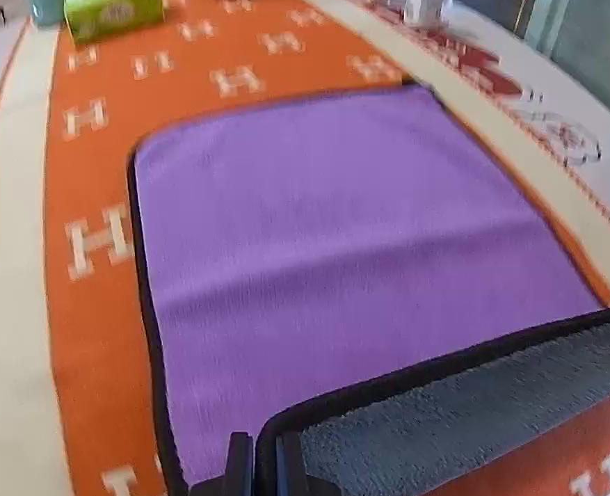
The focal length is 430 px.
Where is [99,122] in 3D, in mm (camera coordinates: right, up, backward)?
(-184, 124, -354)

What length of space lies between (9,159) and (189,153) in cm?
18.3

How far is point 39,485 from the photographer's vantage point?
15.7 cm

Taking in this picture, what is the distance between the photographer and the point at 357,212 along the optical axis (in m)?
0.28

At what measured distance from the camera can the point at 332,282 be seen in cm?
24.1

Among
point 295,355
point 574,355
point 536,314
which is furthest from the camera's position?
point 536,314

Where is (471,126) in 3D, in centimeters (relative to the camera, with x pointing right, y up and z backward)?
(16.0, 12.2, -38.1)

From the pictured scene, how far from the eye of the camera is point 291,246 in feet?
0.84

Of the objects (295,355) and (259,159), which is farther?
(259,159)

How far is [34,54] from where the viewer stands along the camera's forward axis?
0.50 metres

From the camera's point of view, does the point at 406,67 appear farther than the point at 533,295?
Yes

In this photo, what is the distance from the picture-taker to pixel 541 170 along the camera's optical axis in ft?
1.15

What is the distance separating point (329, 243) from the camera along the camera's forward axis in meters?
0.26

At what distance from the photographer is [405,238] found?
0.875 feet

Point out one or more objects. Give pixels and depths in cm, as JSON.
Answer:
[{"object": "orange H-patterned tablecloth", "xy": [98, 97], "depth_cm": 38.8}, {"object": "purple towel", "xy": [327, 229], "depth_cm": 26.8}]

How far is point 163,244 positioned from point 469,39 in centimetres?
56.3

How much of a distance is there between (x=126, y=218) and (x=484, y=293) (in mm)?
236

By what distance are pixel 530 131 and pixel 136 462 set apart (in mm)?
452
